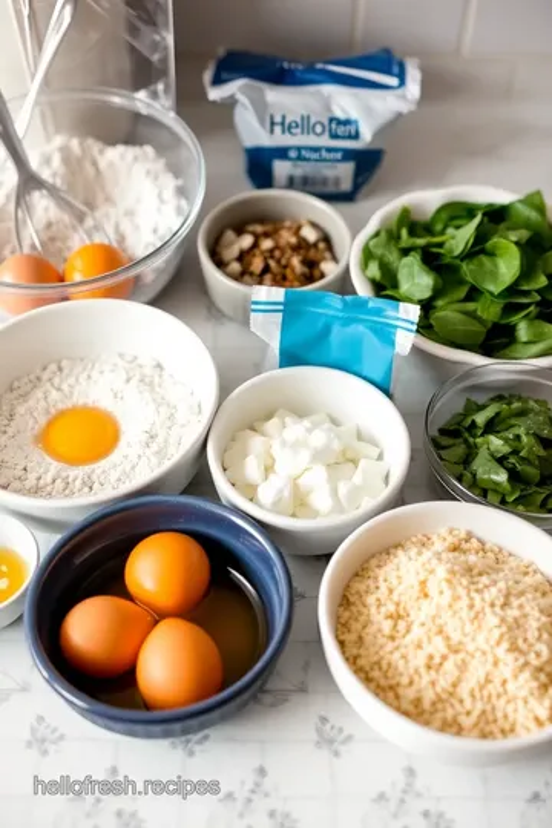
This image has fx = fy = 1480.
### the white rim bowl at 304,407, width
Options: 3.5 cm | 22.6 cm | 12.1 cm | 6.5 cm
12.1 cm

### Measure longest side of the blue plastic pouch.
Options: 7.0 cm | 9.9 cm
9.9 cm

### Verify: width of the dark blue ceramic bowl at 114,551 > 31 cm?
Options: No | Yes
No

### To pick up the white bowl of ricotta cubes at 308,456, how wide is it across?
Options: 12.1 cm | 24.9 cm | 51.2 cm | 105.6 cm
12.1 cm

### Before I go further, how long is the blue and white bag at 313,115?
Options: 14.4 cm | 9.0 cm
14.4 cm

